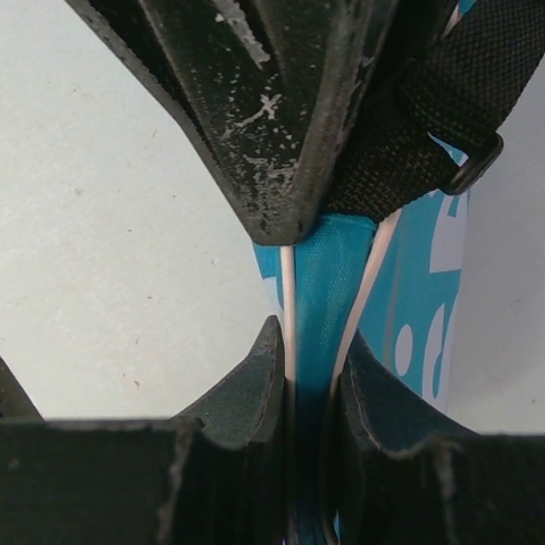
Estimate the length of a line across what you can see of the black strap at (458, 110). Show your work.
Actual size ≈ 2.0 cm
Edges: (396, 75), (494, 130)
Size in the image = √((494 - 396)² + (130 - 75)²) = 112 px
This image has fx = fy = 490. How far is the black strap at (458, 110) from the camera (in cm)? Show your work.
Depth = focal length · actual size / size in the image = 490 · 2.0 / 112 = 8.8 cm
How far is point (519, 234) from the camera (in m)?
0.330
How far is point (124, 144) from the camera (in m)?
0.291
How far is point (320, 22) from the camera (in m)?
0.065
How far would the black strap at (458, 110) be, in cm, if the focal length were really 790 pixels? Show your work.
Depth = focal length · actual size / size in the image = 790 · 2.0 / 112 = 14.1 cm
